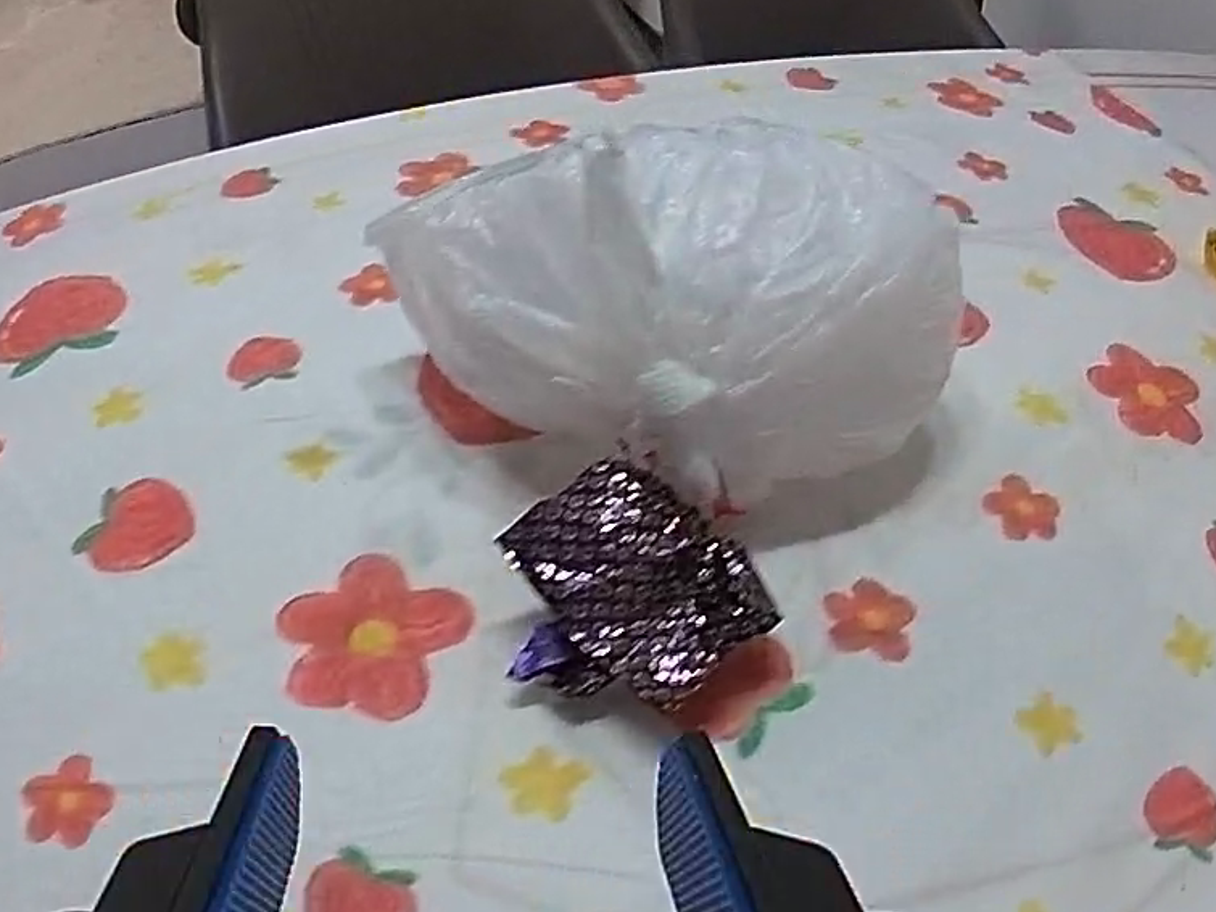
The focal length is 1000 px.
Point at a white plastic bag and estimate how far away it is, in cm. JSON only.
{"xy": [740, 298], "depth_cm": 29.9}
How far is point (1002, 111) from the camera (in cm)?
57.5
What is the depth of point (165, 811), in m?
0.305
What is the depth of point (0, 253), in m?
0.536
